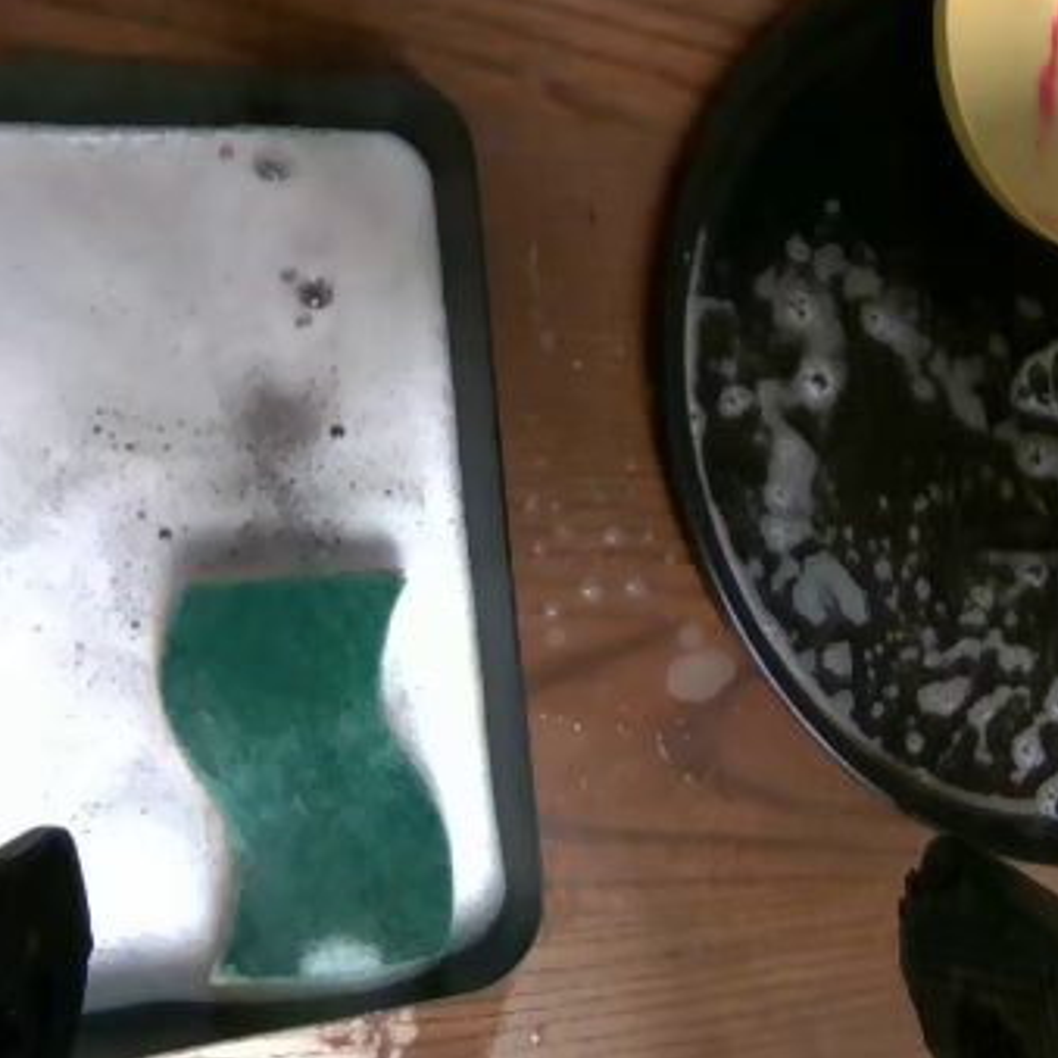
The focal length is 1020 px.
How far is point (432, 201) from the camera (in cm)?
32.4
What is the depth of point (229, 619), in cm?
28.2
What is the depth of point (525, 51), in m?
0.350
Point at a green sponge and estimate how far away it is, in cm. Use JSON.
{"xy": [279, 638], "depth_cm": 28.5}
